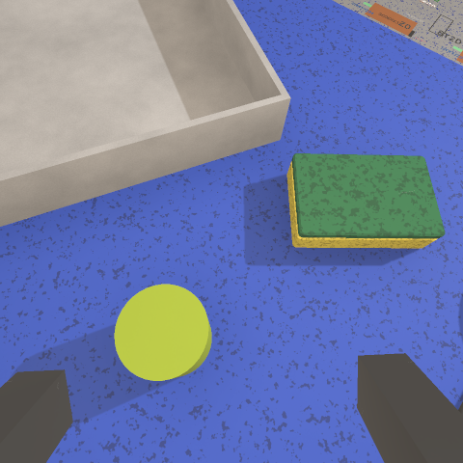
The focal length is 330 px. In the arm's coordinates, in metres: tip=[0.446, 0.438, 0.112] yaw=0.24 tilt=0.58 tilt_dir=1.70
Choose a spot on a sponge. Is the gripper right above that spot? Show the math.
Sponge: at (362, 202)
Going straight down, the gripper lands at: (217, 377)
Error right in the picture ≈ 0.090 m
Error up in the picture ≈ 0.094 m
Picture right, in the arm's axes = (cos(yaw), sin(yaw)) = (cos(0.24), sin(0.24)) = (0.971, 0.238)
Picture up, in the arm's axes = (-sin(yaw), cos(yaw)) = (-0.238, 0.971)
Move = error right × picture right + error up × picture up = 0.090 × (0.971, 0.238) + 0.094 × (-0.238, 0.971) = (0.065, 0.113) m
New position = tip + move = (0.446, 0.438) + (0.065, 0.113) = (0.511, 0.551) m
Distance to move = √(0.065² + 0.113²) = 0.130 m
Lined up (within 0.02 m)? 0.130 ≥ 0.02, so no
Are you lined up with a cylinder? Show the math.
Cylinder: at (163, 333)
Going straight down, the gripper lands at: (217, 377)
Error right in the picture ≈ -0.023 m
Error up in the picture ≈ 0.020 m
Picture right, in the arm's axes = (cos(yaw), sin(yaw)) = (cos(0.24), sin(0.24)) = (0.971, 0.238)
Picture up, in the arm's axes = (-sin(yaw), cos(yaw)) = (-0.238, 0.971)
Move = error right × picture right + error up × picture up = -0.023 × (0.971, 0.238) + 0.020 × (-0.238, 0.971) = (-0.027, 0.014) m
New position = tip + move = (0.446, 0.438) + (-0.027, 0.014) = (0.419, 0.452) m
Distance to move = √((-0.027)² + 0.014²) = 0.030 m
Lined up (within 0.02 m)? 0.030 ≥ 0.02, so no
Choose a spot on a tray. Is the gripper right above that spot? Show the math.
Tray: at (83, 98)
Going straight down, the gripper lands at: (217, 377)
Error right in the picture ≈ -0.097 m
Error up in the picture ≈ 0.197 m
Picture right, in the arm's axes = (cos(yaw), sin(yaw)) = (cos(0.24), sin(0.24)) = (0.971, 0.238)
Picture up, in the arm's axes = (-sin(yaw), cos(yaw)) = (-0.238, 0.971)
Move = error right × picture right + error up × picture up = -0.097 × (0.971, 0.238) + 0.197 × (-0.238, 0.971) = (-0.141, 0.168) m
New position = tip + move = (0.446, 0.438) + (-0.141, 0.168) = (0.305, 0.606) m
Distance to move = √((-0.141)² + 0.168²) = 0.219 m
Lined up (within 0.02 m)? 0.219 ≥ 0.02, so no
